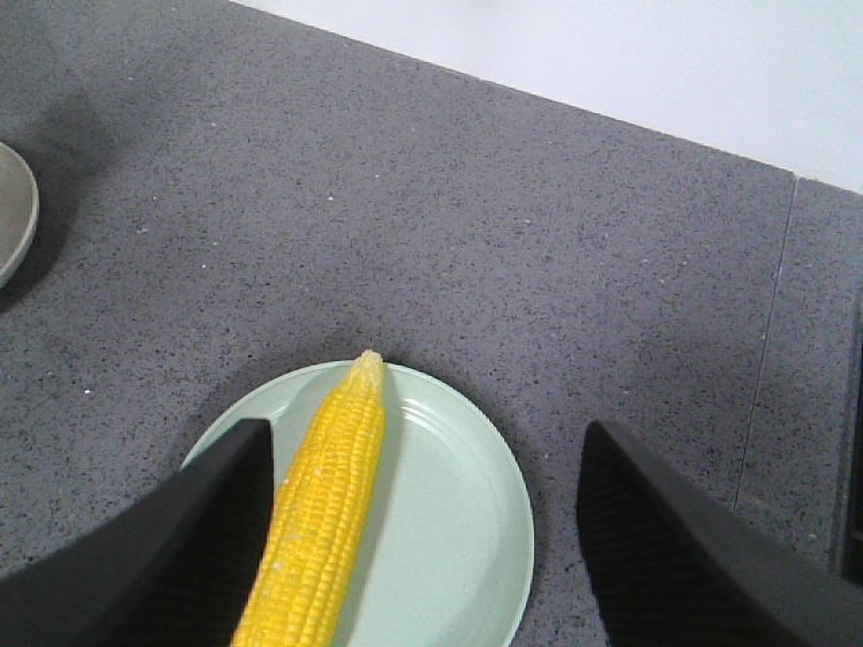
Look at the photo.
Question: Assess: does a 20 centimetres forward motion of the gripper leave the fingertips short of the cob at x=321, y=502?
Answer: no

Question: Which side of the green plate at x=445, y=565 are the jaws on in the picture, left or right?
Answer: left

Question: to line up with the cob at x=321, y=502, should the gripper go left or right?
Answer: left

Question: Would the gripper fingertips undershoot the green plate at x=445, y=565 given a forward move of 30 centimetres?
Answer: no

